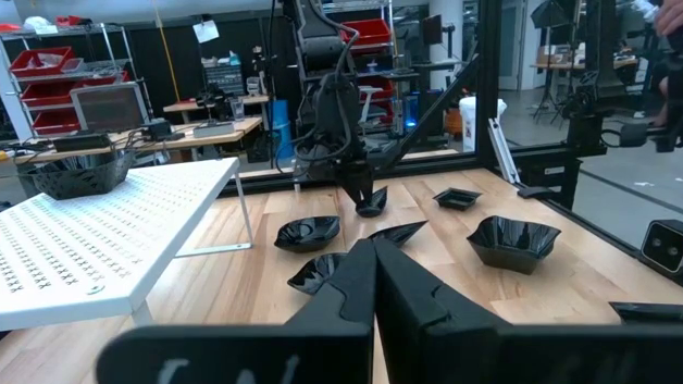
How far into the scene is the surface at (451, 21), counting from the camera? 357cm.
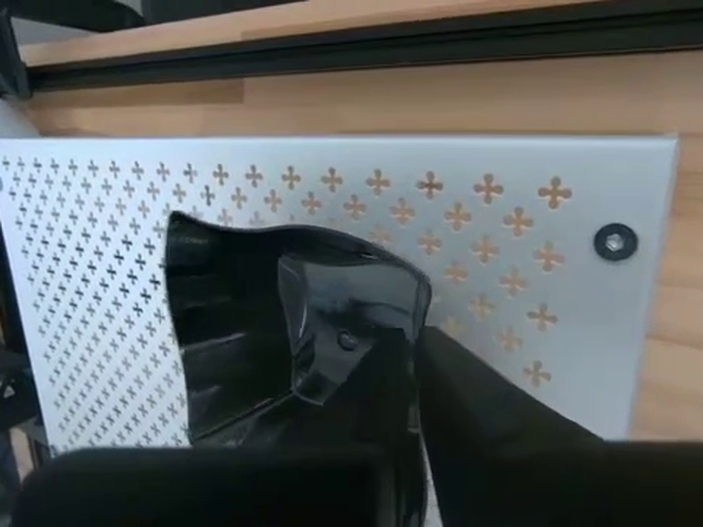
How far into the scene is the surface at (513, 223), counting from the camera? 12cm.
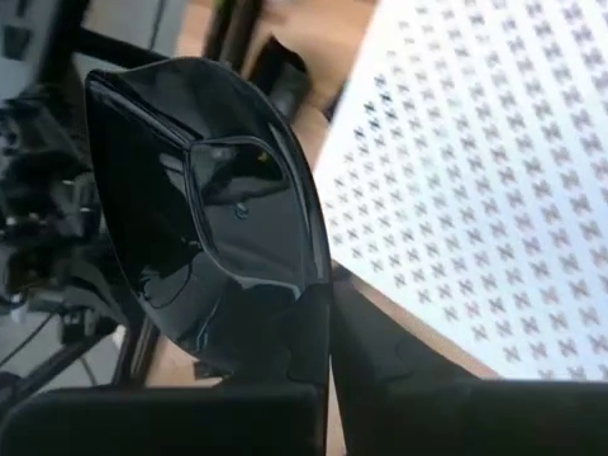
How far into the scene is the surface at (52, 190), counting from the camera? 41cm.
